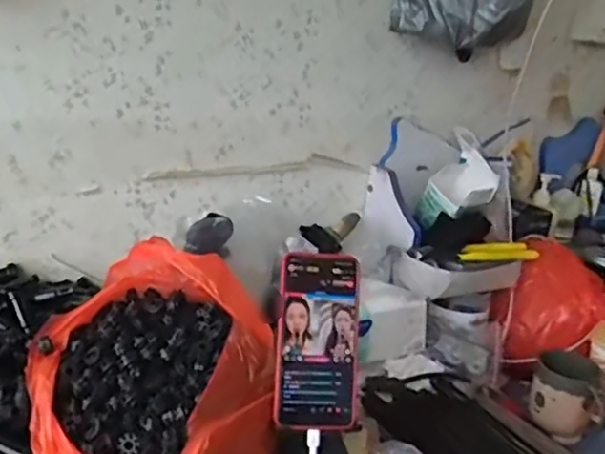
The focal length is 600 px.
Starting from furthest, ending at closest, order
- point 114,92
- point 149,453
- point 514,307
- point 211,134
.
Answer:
point 514,307 > point 211,134 > point 114,92 > point 149,453

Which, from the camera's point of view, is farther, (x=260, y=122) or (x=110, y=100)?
(x=260, y=122)

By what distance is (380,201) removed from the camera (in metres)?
1.012

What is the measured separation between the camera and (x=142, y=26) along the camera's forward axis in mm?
761

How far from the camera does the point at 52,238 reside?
783 mm

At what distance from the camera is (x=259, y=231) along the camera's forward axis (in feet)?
2.682

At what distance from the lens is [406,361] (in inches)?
33.20

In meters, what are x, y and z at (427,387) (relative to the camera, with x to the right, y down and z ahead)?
(0.169, 0.216, 0.813)

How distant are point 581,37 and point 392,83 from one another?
49.7cm

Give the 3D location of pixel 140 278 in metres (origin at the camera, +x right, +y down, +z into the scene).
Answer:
(-0.177, 0.057, 0.663)

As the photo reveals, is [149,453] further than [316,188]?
No

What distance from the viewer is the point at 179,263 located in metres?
0.607

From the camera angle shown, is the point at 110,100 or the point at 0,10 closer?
the point at 0,10

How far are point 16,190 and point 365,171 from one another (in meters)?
0.542

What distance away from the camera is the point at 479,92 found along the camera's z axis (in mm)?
1141

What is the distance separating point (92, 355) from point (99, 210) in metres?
0.270

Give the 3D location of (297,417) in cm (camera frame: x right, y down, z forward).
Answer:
(-0.5, 17.6, 55.8)

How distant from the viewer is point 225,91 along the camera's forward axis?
84.7cm

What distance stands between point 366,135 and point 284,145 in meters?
0.160

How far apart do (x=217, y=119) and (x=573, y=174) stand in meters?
0.915

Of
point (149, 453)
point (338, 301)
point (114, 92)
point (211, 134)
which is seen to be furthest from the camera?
point (211, 134)

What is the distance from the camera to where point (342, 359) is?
1.898ft

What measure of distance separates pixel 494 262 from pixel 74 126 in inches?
25.56
